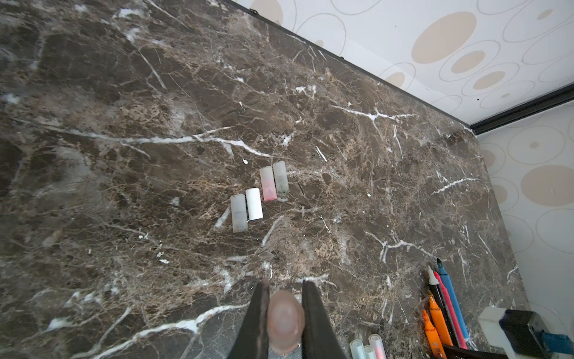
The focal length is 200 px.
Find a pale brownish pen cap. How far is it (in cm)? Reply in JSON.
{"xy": [285, 316], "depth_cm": 7.1}
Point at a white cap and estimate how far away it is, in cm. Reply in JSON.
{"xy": [252, 193], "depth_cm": 21.7}
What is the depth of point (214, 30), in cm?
26.2
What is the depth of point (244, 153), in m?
0.239
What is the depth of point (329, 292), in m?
0.246
